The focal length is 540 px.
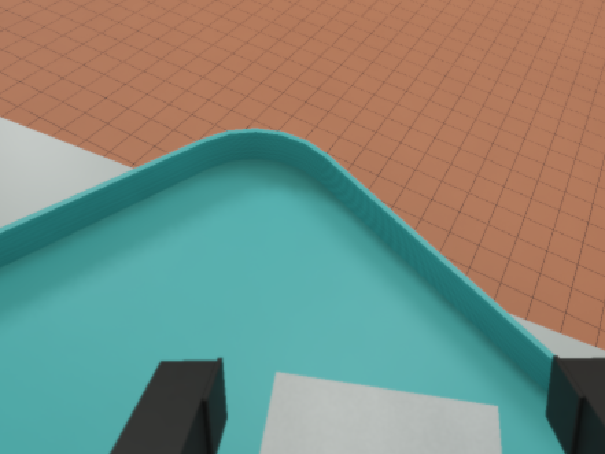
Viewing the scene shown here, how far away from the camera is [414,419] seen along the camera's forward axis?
0.383 feet

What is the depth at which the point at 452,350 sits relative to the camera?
182mm

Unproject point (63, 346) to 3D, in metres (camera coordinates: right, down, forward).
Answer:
(-0.073, 0.037, 0.176)

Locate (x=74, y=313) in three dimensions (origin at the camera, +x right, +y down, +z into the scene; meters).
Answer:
(-0.073, 0.028, 0.183)

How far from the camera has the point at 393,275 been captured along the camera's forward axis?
0.199 m

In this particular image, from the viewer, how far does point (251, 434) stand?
0.162m

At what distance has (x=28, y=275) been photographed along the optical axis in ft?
0.628

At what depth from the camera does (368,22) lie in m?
0.314

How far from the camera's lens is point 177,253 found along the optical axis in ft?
0.657

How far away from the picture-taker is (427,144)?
0.821ft

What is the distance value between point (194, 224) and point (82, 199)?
39 millimetres

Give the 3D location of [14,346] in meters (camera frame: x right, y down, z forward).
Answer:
(-0.088, 0.036, 0.176)

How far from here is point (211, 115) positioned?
0.829ft
